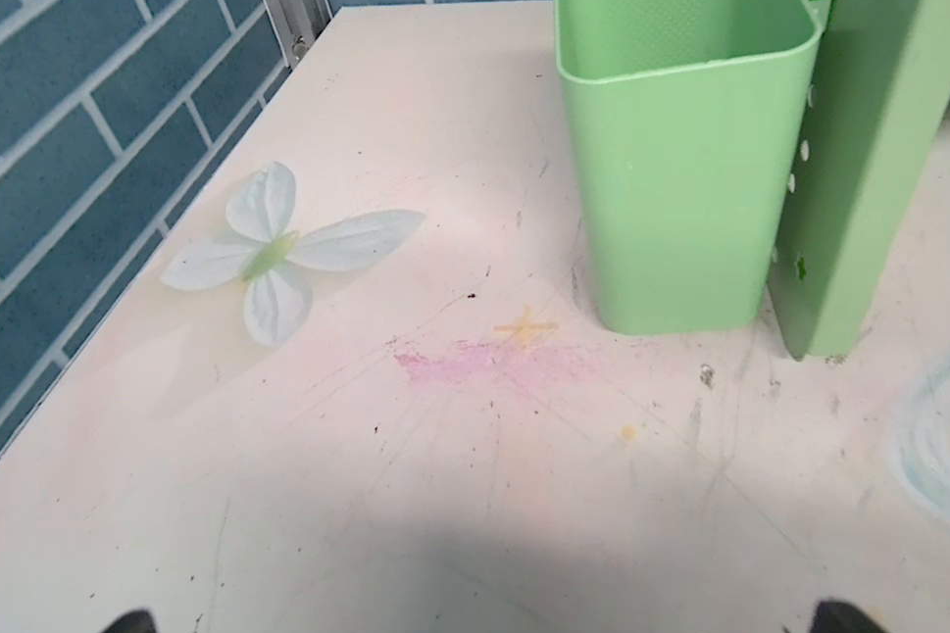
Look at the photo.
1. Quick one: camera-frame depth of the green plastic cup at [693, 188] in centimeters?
18.2 centimetres
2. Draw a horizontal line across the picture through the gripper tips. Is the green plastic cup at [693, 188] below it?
No
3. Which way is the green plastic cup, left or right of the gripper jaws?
Right
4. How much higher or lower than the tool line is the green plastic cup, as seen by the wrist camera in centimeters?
Up by 1.8 centimetres
